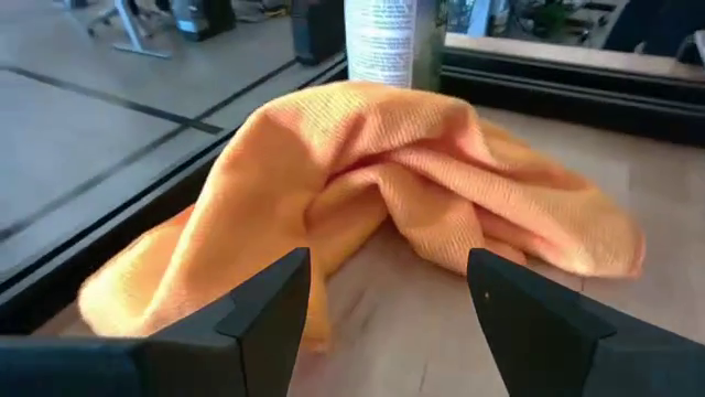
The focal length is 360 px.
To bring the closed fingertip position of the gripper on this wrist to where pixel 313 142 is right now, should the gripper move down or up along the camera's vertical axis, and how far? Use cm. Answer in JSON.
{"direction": "up", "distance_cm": 4.5}

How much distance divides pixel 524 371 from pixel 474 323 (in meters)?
0.08

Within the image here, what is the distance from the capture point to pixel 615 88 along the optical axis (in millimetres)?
275

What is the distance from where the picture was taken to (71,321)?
0.16 m

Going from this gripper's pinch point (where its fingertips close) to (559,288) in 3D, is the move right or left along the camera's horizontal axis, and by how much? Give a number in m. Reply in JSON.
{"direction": "right", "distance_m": 0.034}

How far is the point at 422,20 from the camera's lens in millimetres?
197

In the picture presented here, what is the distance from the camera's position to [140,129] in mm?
1830

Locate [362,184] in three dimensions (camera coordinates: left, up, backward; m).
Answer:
(-0.004, 0.008, -0.168)

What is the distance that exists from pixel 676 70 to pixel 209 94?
2196 mm

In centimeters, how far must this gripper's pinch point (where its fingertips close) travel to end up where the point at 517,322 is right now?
4.1

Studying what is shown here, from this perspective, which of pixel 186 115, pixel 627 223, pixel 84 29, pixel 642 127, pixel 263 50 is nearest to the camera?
pixel 627 223

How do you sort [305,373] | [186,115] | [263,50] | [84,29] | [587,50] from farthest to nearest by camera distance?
[84,29]
[263,50]
[186,115]
[587,50]
[305,373]

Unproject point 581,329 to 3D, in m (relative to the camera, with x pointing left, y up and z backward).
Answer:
(-0.039, -0.022, -0.061)

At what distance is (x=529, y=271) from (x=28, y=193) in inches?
77.21

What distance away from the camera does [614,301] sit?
15.5 cm

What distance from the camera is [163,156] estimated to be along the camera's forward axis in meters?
1.63

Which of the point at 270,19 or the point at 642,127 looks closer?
the point at 642,127

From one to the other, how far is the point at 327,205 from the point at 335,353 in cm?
6.5

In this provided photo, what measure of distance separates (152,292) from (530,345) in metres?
0.13

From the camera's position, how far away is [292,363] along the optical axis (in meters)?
0.09

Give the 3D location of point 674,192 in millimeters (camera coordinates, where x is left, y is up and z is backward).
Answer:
(-187, 5, -206)

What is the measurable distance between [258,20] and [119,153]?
2101mm

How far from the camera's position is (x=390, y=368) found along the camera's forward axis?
5.42 inches

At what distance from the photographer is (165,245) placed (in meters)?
0.15

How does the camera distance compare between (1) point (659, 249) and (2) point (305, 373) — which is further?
(1) point (659, 249)

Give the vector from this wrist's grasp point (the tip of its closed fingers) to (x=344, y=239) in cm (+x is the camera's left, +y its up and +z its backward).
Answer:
(1.5, 0.1, -6.2)

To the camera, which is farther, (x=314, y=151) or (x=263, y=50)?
(x=263, y=50)
